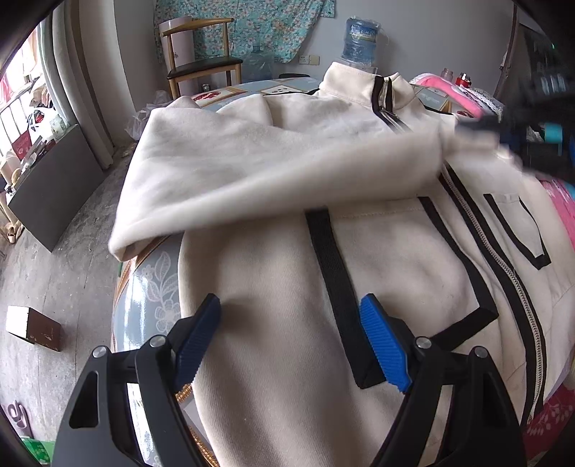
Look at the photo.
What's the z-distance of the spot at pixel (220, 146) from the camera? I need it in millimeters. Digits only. 165
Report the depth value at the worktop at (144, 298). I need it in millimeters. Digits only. 122
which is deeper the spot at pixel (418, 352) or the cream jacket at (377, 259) cream jacket at (377, 259)
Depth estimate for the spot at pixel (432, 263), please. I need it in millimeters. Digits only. 125
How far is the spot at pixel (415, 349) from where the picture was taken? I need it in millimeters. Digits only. 66
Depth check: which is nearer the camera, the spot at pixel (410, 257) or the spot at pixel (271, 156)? spot at pixel (410, 257)
